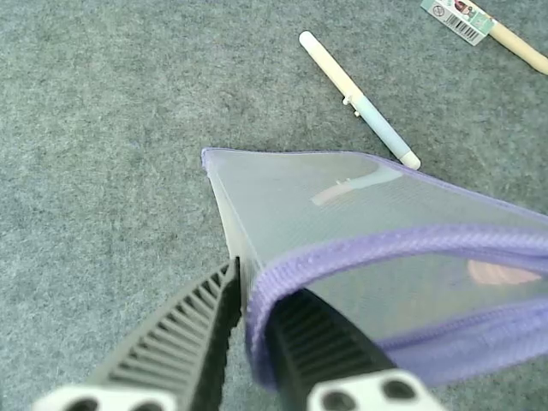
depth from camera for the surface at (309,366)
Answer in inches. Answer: About 3.4 inches.
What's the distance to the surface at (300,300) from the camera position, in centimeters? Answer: Close to 11.2 centimeters.
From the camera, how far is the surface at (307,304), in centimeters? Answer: Depth: 11.0 centimeters.
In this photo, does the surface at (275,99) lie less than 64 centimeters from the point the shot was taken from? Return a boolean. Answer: true
